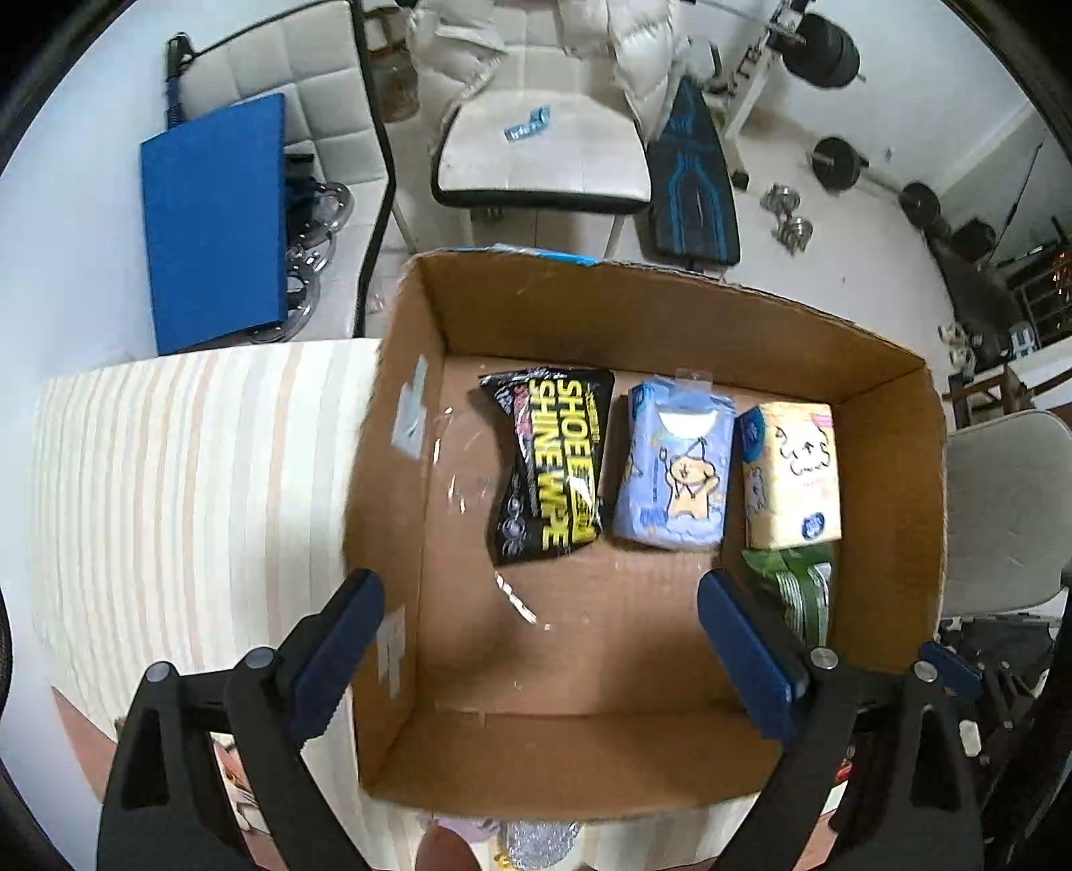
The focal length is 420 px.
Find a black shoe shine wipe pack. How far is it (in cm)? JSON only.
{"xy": [553, 463], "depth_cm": 22.8}
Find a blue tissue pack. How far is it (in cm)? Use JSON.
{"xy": [677, 470], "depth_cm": 22.8}
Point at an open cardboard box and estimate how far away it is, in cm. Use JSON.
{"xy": [885, 470], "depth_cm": 21.1}
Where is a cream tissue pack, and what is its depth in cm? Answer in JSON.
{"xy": [791, 476], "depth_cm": 21.1}
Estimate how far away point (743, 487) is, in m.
0.248
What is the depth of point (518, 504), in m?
0.232
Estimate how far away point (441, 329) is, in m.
0.229
